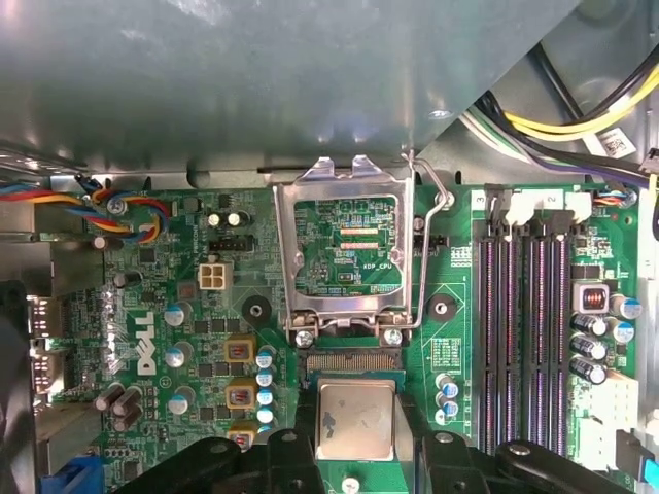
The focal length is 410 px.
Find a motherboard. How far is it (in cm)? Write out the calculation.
Pixel: (186, 352)
Endpoints: (47, 342), (633, 338)
Size in the image = √((633 - 47)² + (342 - 338)²) = 586 px
Physical size ≈ 23.3 cm
Distance = focal length × physical size / size in the image = 410 × 23.3 / 586 = 16.3 cm
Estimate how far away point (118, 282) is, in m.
0.154
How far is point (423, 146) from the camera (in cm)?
12.8
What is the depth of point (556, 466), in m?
0.096
